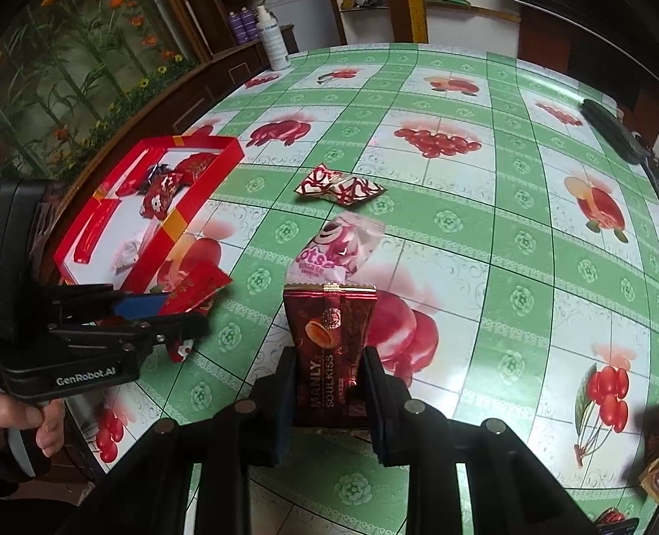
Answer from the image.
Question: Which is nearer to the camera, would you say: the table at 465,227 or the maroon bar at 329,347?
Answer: maroon bar

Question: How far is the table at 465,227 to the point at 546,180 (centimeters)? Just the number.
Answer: 12.8

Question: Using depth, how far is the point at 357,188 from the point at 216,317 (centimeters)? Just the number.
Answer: 15.2

